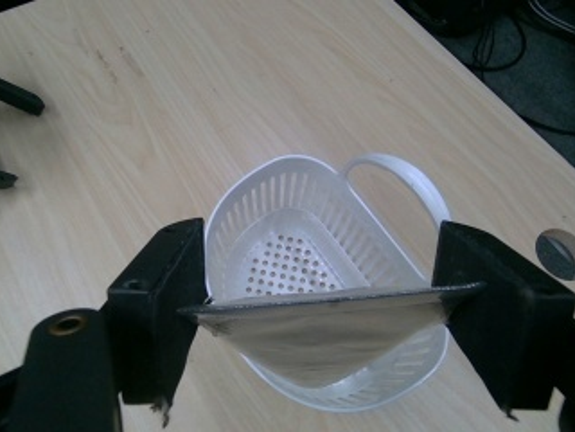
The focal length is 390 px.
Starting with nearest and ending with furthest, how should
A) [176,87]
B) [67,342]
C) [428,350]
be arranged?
[67,342] → [428,350] → [176,87]

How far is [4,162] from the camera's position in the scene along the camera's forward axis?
0.362 metres

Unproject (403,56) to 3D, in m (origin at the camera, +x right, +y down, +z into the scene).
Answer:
(0.133, -0.182, 0.447)

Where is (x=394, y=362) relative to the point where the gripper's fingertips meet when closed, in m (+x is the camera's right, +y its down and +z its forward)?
(0.069, 0.097, 0.165)

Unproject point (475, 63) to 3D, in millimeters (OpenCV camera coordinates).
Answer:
(614, -497, 1279)

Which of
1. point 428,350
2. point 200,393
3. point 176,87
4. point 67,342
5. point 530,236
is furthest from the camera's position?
point 176,87

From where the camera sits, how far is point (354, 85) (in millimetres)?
425

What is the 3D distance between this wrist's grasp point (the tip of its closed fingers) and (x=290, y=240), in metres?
0.238

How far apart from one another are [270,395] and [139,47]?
14.98 inches

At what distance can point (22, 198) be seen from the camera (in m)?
0.348

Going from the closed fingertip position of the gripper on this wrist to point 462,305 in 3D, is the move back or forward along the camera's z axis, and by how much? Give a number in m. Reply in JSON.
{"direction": "back", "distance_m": 0.026}

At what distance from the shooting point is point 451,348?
0.319 meters

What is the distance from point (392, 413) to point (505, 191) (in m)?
0.235

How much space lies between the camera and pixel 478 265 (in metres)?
0.082

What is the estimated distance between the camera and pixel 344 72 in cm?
43.1

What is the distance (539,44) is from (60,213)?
5.123ft

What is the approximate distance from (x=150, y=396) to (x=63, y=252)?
0.306m

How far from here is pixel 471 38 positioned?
1.324m

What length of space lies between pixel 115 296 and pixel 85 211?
0.319m

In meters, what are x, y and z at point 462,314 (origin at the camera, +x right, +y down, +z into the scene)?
(0.039, 0.022, 0.088)

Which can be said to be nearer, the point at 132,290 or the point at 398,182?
the point at 132,290

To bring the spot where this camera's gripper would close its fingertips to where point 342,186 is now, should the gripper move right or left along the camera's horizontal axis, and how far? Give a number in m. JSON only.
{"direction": "right", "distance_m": 0.029}

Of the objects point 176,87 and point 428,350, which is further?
point 176,87

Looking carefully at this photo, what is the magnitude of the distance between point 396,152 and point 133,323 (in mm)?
363

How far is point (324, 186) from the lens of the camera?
278mm

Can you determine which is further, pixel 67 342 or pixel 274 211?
pixel 274 211

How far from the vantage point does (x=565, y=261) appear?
369mm
